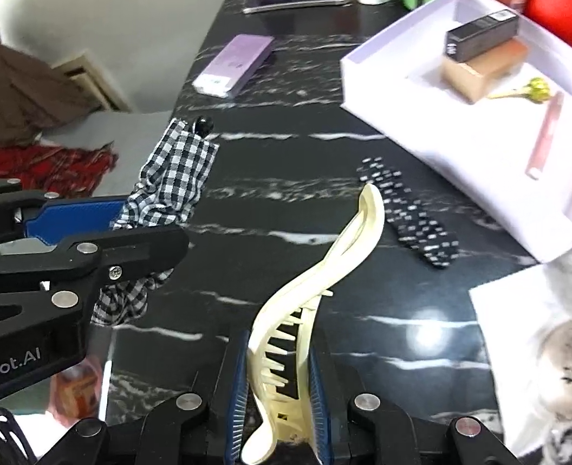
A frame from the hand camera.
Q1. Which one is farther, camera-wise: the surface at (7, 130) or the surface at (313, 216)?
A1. The surface at (7, 130).

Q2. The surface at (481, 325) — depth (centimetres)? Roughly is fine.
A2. 20cm.

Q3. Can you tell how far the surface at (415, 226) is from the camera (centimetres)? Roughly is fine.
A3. 22cm.

